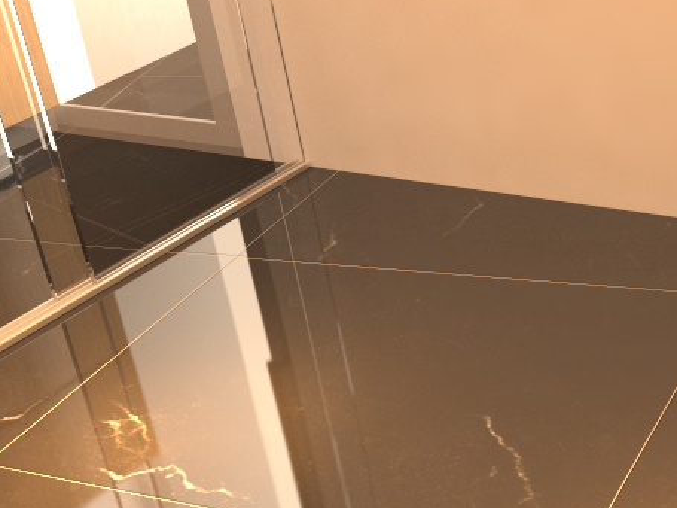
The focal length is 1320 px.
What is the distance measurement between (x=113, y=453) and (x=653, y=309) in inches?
48.0

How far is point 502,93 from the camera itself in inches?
138

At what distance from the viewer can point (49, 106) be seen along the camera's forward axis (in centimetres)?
335

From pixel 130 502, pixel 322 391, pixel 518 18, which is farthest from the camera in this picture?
pixel 518 18

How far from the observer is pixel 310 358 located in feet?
9.86

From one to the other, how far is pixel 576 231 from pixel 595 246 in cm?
11

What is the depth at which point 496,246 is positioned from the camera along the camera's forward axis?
3.36 m

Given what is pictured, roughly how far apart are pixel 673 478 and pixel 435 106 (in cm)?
159

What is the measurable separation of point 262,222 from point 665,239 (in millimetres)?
1160

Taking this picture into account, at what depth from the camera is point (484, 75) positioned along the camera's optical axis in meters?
3.52

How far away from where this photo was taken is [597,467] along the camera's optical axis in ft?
7.97

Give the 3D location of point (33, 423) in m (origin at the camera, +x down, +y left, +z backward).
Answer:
(0.38, 0.69, -2.96)

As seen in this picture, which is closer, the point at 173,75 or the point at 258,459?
the point at 258,459

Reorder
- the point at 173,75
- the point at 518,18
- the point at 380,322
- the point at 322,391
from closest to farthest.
the point at 322,391 < the point at 380,322 < the point at 518,18 < the point at 173,75

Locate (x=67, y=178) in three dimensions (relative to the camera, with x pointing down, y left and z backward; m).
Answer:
(-0.20, 0.70, -3.43)

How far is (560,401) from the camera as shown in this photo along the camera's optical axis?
8.70 ft

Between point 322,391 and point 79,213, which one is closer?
point 322,391

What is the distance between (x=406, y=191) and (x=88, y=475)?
144 centimetres

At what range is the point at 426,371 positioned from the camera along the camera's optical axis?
286 cm

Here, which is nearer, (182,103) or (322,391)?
(322,391)

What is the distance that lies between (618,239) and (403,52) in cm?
83

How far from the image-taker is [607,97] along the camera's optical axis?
3.30m

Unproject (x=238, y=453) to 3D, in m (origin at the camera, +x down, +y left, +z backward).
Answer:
(0.41, 0.20, -2.70)
